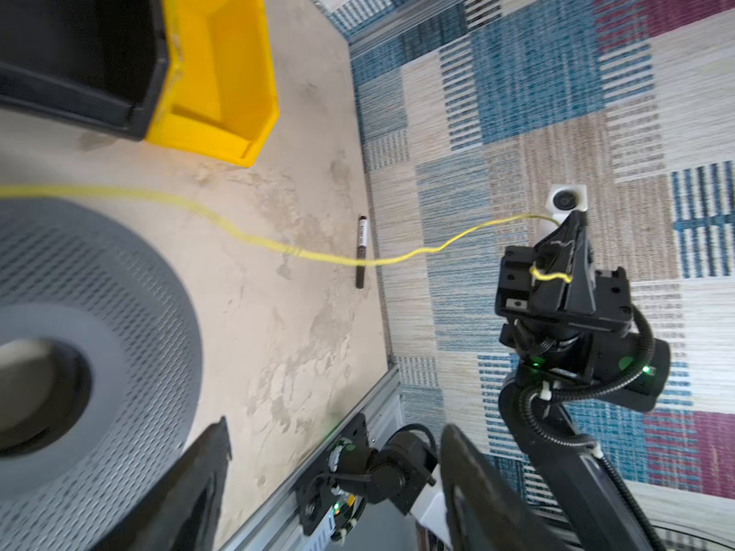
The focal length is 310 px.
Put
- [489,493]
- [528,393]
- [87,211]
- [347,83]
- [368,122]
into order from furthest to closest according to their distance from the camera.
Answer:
[368,122]
[347,83]
[528,393]
[87,211]
[489,493]

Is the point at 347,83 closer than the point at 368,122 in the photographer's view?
Yes

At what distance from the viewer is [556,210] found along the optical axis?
0.345m

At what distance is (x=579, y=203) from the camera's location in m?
0.339

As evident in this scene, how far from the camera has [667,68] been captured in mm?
530

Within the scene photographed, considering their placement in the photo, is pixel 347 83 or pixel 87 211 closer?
pixel 87 211

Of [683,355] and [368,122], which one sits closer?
[683,355]

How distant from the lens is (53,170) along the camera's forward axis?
201mm

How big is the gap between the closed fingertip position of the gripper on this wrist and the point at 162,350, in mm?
172

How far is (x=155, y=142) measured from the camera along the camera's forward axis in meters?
0.243

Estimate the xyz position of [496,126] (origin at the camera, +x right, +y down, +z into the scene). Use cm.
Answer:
(25.2, -27.8, 63.7)

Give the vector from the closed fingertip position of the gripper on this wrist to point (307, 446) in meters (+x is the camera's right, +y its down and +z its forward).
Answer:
(-0.077, 0.179, 0.343)

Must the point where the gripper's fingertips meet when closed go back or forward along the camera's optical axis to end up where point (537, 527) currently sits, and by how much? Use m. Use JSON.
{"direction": "back", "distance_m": 0.029}

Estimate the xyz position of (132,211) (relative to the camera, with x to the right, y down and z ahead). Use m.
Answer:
(-0.208, -0.053, 0.250)

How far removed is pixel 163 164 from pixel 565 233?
1.182 ft

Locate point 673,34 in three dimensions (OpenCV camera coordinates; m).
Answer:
(0.468, -0.348, 0.523)

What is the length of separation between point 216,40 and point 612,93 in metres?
0.627

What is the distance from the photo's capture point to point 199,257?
0.306 m

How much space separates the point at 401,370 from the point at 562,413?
0.460 m

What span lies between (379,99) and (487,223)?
1.222ft

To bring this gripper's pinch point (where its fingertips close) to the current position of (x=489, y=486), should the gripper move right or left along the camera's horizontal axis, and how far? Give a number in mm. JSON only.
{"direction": "right", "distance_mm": 39}

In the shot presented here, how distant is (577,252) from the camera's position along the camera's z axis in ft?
0.864

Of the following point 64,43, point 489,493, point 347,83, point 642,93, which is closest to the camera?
point 489,493

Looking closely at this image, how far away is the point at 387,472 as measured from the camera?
0.401m

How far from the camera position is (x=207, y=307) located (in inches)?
12.20

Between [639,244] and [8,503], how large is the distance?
0.774 m

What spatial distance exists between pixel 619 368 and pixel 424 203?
0.467m
